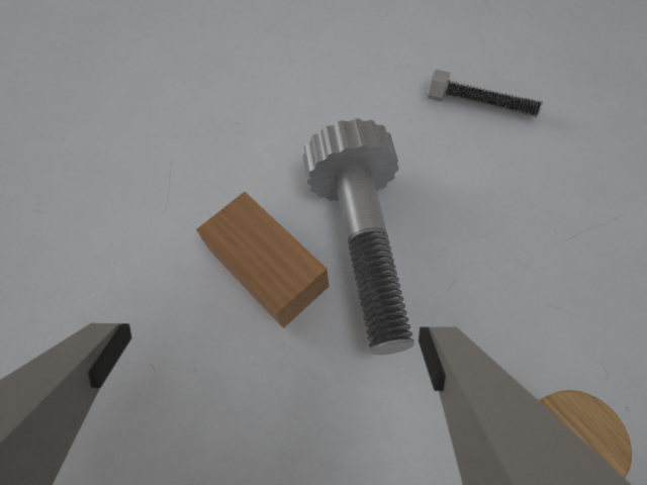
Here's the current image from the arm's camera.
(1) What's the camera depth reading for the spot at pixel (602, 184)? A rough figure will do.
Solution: 261 millimeters
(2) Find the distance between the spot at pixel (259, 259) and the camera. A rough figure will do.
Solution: 227 millimeters
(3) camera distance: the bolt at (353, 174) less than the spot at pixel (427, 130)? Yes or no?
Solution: yes
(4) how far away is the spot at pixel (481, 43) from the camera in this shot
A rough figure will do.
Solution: 314 millimeters
